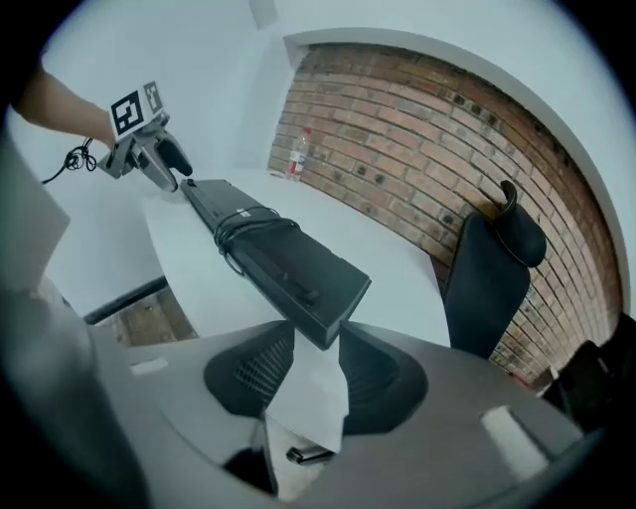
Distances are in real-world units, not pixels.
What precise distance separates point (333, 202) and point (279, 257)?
451 mm

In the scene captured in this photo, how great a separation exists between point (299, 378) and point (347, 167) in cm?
64.2

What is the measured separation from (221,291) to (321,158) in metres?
0.641

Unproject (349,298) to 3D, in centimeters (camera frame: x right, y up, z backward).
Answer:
(3.5, -5.4, -15.7)

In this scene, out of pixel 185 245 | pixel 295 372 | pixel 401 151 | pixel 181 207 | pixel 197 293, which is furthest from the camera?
pixel 401 151

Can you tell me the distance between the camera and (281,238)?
0.699 feet

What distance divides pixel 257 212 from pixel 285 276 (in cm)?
15.6

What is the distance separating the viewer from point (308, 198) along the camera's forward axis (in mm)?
499

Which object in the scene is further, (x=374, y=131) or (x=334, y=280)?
(x=374, y=131)

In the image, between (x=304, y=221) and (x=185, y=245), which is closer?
(x=185, y=245)

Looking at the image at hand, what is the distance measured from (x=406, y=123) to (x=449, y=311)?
1.965ft

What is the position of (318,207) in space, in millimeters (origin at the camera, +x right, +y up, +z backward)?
(5, 130, -457)

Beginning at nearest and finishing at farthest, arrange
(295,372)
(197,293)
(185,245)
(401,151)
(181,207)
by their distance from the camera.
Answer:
(295,372)
(197,293)
(185,245)
(181,207)
(401,151)

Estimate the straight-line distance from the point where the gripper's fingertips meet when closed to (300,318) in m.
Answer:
0.032

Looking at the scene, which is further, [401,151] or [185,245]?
[401,151]

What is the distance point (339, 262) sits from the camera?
203 millimetres

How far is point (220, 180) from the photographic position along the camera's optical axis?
1.139ft

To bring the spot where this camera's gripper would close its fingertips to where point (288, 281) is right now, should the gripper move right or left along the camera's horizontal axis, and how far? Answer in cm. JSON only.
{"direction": "left", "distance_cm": 2.2}

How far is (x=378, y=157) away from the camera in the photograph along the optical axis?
48.5 cm

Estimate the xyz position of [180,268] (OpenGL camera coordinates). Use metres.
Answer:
(-0.159, -0.023, -0.139)

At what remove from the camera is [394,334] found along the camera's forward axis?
3.07 inches

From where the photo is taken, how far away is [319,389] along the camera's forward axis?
0.101 metres

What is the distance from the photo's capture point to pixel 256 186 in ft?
1.435

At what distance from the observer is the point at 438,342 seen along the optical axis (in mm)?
175

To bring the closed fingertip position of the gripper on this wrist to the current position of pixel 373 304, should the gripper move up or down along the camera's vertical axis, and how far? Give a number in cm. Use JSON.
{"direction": "down", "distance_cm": 2.7}

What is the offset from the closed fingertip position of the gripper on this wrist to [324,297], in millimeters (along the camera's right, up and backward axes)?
(15, 3, -44)
